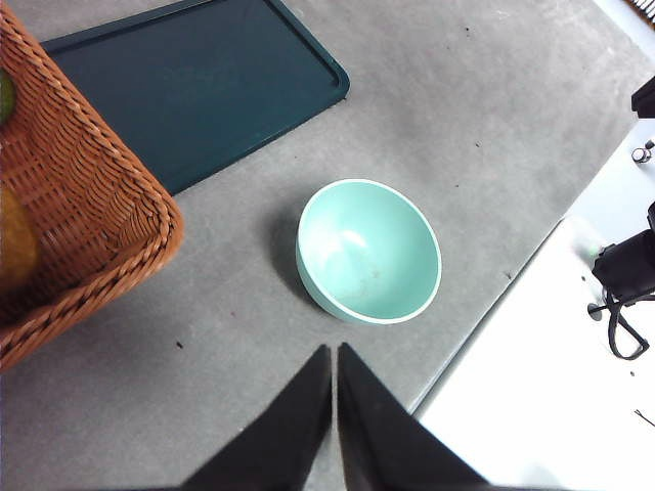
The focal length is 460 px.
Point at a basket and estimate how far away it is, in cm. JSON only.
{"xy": [107, 224], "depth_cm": 32.3}
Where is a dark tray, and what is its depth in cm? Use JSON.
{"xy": [199, 82], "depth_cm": 42.3}
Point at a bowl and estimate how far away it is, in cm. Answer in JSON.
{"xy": [366, 248], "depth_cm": 41.8}
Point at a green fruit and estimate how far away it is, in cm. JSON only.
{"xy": [7, 92], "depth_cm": 30.6}
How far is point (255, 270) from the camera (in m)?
0.370
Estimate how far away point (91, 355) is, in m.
0.302
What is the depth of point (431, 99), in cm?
54.2
